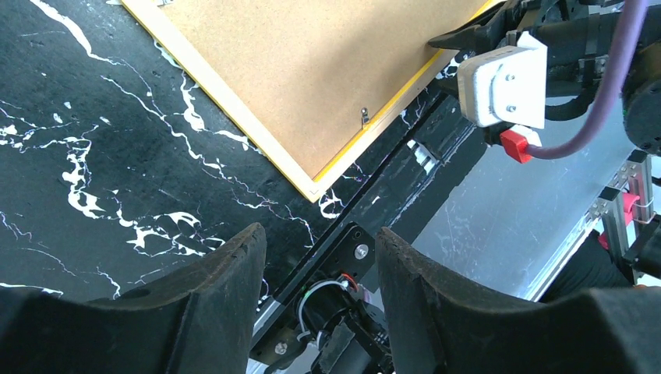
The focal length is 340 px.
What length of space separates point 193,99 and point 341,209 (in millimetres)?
194

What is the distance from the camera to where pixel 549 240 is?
0.67m

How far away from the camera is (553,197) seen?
0.62 metres

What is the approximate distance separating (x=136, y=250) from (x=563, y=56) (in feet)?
1.22

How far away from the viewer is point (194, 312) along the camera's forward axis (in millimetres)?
69

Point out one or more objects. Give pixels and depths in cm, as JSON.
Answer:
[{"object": "small metal clip", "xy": [364, 117], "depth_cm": 34.5}]

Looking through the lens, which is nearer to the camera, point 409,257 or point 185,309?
point 185,309

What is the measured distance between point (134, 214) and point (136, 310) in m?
0.27

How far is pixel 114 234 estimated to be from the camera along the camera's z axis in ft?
0.91

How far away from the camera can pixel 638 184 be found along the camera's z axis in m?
0.77

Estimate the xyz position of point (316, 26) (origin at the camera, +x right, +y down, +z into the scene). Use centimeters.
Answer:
(-0.7, -14.4, 29.4)

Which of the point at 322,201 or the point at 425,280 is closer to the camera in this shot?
the point at 425,280

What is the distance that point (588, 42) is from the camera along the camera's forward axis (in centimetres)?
23.3

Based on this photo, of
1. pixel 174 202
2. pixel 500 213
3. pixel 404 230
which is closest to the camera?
pixel 174 202

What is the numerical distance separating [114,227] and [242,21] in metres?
0.20

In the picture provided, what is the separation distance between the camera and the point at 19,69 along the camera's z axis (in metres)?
0.22

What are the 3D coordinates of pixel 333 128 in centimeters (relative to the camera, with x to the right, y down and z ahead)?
(0.9, -6.1, 33.4)

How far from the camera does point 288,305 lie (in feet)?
1.29
